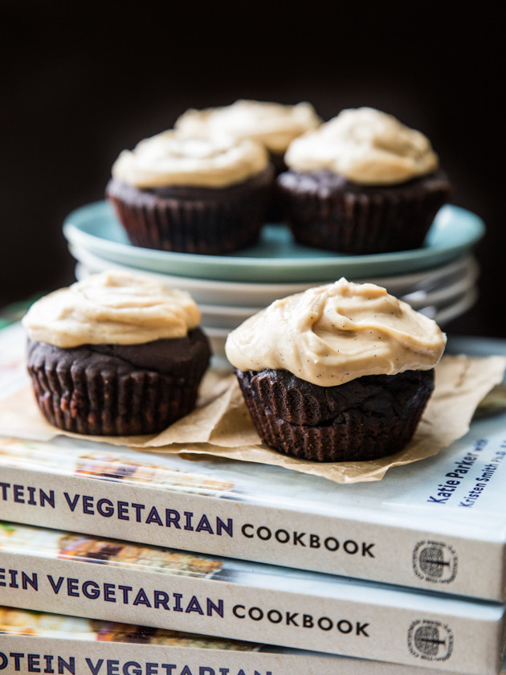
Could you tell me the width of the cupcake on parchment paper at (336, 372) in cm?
About 6.8 cm, judging by the image.

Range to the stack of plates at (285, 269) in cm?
Around 49.9 cm.

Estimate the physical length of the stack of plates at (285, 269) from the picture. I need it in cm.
About 16.7 cm, I think.

